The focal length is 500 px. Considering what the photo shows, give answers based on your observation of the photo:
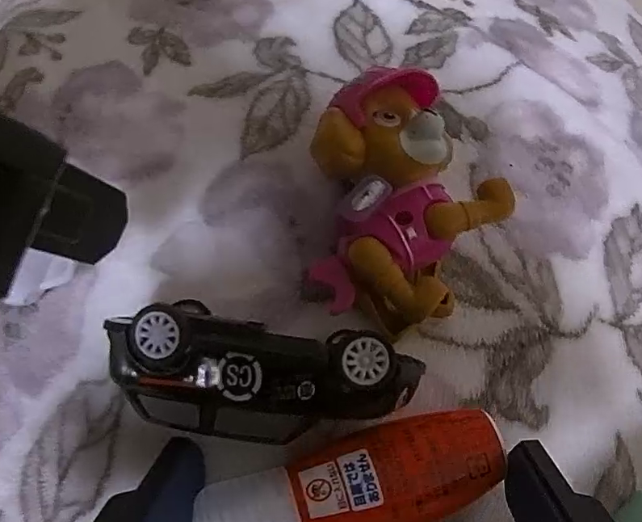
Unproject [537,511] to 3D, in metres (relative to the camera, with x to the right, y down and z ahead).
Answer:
(0.044, 0.051, 0.085)

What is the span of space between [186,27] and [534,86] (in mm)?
153

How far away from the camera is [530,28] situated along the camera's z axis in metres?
0.226

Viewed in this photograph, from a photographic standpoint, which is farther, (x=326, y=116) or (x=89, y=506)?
(x=326, y=116)

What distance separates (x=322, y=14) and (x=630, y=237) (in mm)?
160

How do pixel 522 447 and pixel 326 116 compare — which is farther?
pixel 326 116

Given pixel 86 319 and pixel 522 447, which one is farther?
pixel 86 319

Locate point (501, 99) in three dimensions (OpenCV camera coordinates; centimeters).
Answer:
(7.5, -6.9, 19.3)

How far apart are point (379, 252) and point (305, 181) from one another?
0.148 ft

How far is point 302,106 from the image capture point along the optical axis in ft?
0.572

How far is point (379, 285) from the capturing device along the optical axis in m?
0.126

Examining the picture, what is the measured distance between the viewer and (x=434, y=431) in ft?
0.362

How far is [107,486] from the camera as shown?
0.111 m

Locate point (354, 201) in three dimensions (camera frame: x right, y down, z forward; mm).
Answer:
(8, -15, 128)

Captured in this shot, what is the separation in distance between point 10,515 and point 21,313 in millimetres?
58

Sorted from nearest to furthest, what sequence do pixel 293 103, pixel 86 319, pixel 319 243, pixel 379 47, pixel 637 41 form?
pixel 86 319 → pixel 319 243 → pixel 293 103 → pixel 379 47 → pixel 637 41

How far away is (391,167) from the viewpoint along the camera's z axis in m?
0.135

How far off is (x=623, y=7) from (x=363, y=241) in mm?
296

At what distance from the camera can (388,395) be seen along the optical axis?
10.2 cm

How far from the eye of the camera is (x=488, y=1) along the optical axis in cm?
23.2

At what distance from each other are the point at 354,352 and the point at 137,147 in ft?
0.351

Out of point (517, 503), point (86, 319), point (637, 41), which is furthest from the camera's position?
point (637, 41)

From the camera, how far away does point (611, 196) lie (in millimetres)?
179
